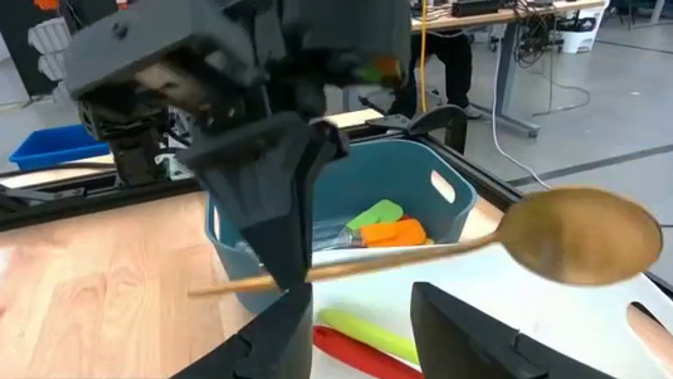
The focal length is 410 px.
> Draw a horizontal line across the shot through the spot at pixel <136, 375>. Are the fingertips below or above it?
above
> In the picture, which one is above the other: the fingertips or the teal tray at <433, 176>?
the teal tray at <433, 176>
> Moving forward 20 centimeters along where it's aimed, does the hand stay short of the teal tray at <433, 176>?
yes
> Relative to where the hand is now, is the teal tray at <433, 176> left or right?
right
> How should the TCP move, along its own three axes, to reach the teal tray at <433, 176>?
right 9.3 centimeters, down 3.3 centimeters, forward 27.5 centimeters
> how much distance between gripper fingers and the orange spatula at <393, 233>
25.9 centimeters
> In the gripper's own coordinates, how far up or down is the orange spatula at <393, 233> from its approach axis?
down 7.6 centimeters
